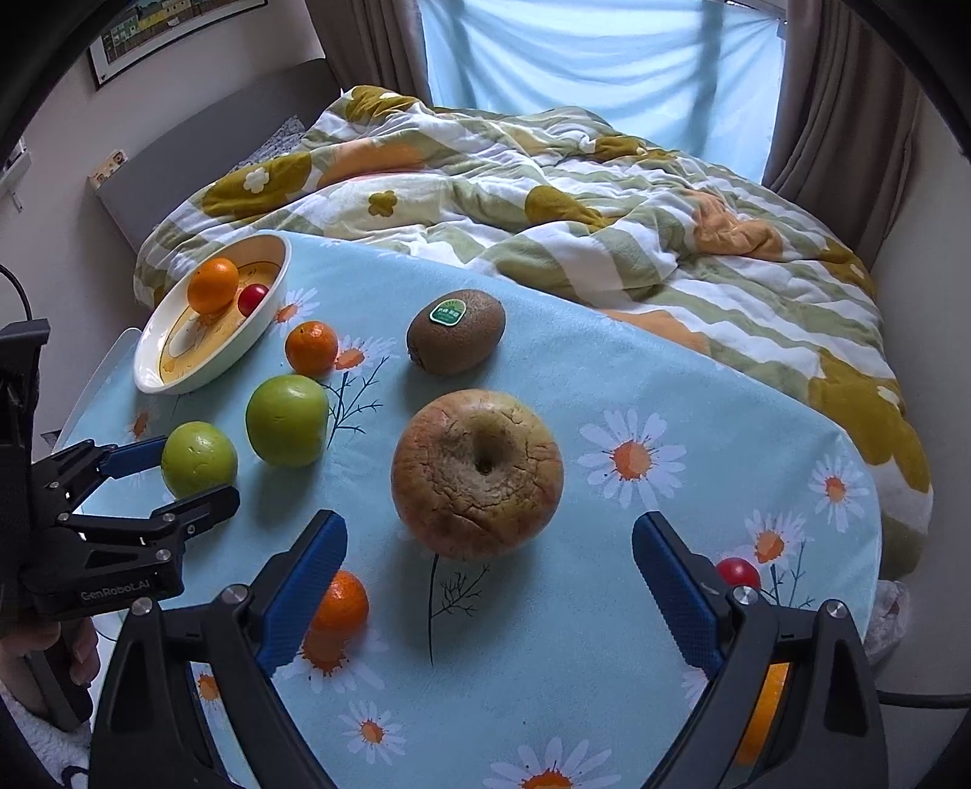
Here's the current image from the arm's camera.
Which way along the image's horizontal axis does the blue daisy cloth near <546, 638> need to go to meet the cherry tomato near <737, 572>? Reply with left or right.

right

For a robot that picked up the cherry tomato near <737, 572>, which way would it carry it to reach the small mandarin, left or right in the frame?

left

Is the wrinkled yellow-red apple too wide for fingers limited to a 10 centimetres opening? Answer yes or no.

No

